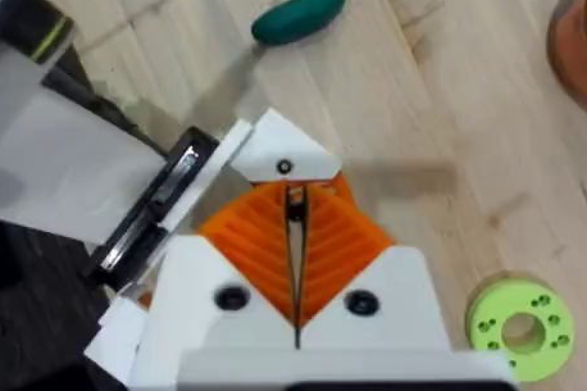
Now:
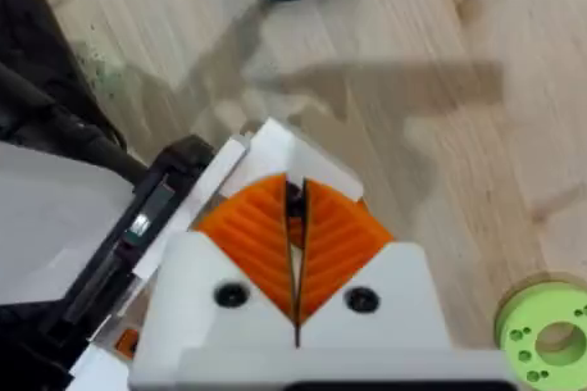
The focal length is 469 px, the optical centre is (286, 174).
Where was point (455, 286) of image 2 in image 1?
hidden
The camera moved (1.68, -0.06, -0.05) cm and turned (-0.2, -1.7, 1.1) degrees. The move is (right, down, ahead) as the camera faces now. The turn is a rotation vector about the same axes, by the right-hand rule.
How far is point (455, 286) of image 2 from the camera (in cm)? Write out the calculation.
Same point in image 1: hidden, so can't triangulate
Depth by eye ≈ 39.5 cm
